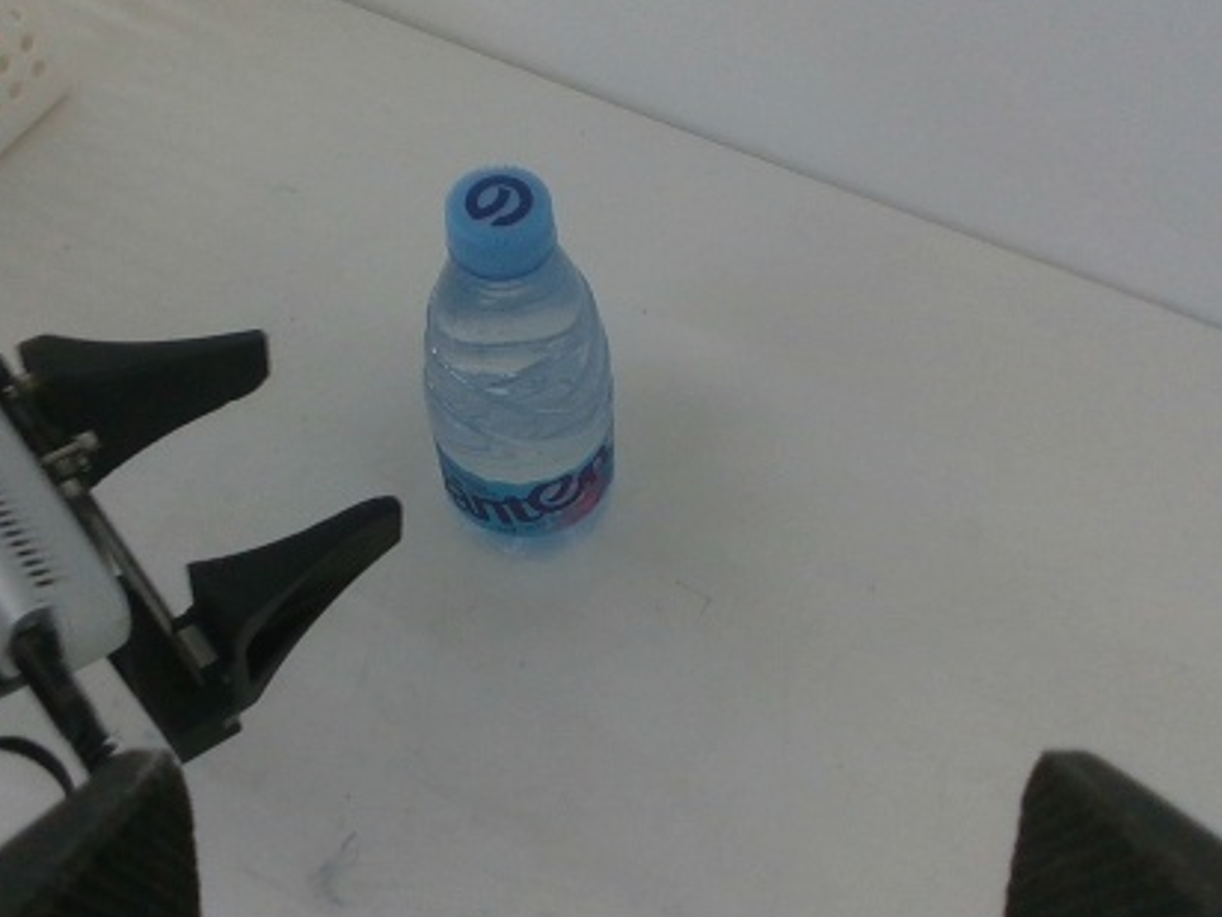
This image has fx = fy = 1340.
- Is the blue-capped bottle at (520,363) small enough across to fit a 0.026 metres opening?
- No
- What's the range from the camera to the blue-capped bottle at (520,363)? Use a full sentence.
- In camera coordinates, the blue-capped bottle at (520,363) has a depth of 0.406 metres.
